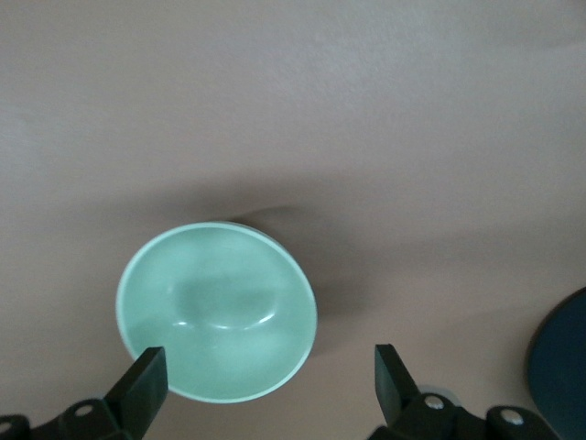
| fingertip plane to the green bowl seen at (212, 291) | 4.9 inches. |
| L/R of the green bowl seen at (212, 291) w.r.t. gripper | Left. |
